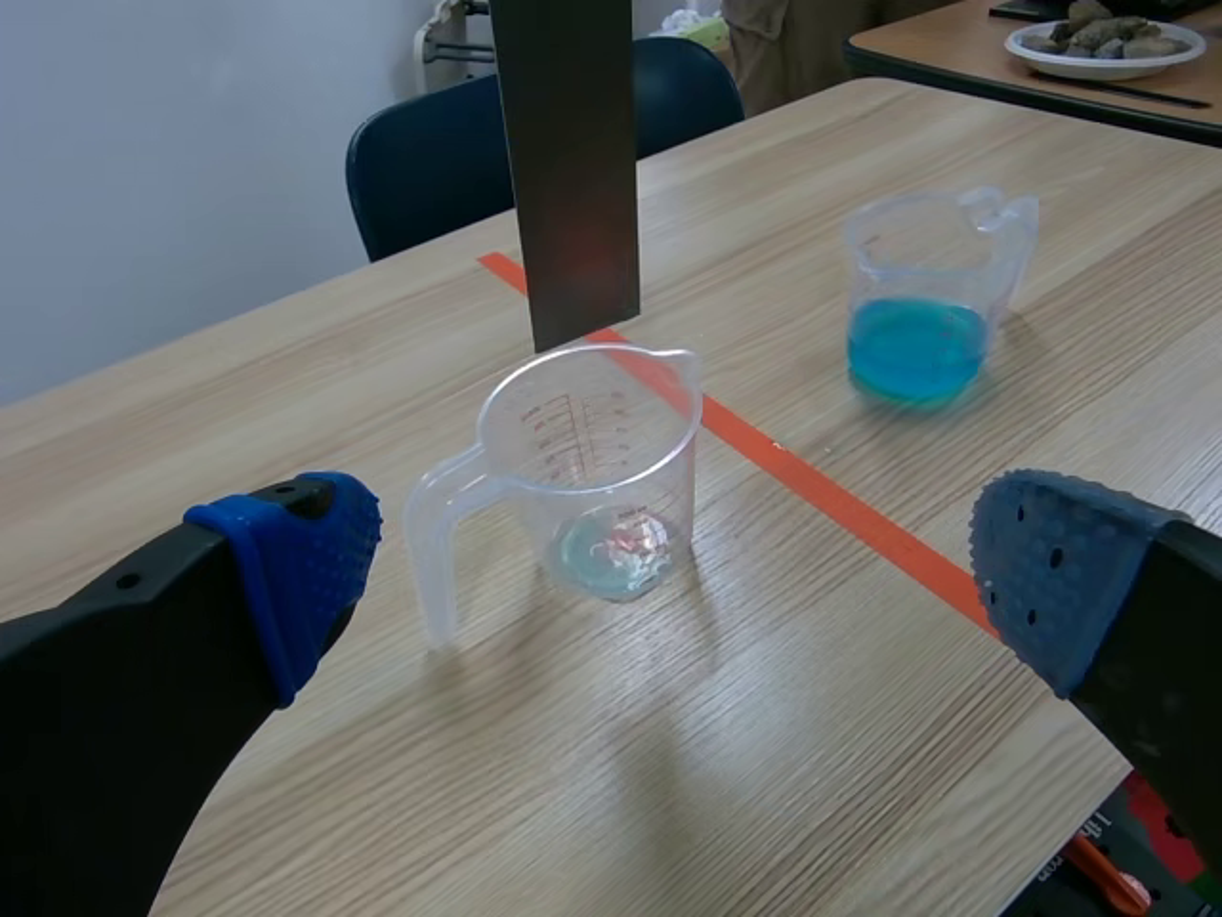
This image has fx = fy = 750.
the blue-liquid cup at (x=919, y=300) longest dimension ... 115 millimeters
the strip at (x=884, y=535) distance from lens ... 356 millimeters
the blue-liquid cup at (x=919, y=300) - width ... 81 millimeters
